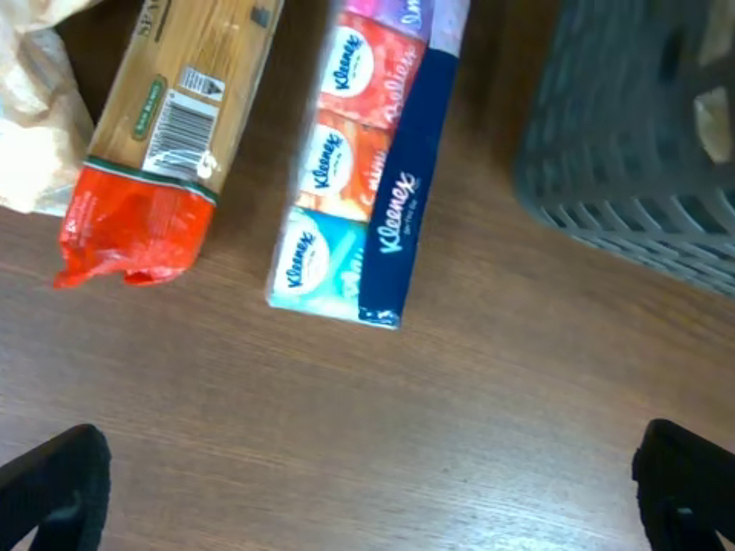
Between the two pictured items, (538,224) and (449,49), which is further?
(538,224)

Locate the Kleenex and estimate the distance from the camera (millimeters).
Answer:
[362,182], 266 millimeters

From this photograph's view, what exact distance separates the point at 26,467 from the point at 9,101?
0.763 feet

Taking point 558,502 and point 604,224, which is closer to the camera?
point 604,224

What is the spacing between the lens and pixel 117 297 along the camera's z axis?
0.971 feet

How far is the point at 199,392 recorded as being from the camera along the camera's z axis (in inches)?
12.07

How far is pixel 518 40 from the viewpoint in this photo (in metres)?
0.342

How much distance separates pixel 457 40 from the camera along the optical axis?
276mm

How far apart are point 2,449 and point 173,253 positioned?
152 millimetres

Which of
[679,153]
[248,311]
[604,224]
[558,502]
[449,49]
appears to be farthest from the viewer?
[558,502]

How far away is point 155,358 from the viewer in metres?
0.301

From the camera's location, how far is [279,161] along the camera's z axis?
31.3 cm

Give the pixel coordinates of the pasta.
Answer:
(166,138)

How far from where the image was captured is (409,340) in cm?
33.2

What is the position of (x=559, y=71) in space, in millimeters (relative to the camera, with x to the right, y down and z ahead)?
(109, -116, 276)

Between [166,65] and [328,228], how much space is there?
4.48 inches

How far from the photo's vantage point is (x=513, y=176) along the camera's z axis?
1.099 feet

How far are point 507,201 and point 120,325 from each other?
0.260 metres

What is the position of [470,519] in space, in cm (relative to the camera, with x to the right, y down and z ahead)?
(7.3, 17.2, 34.5)
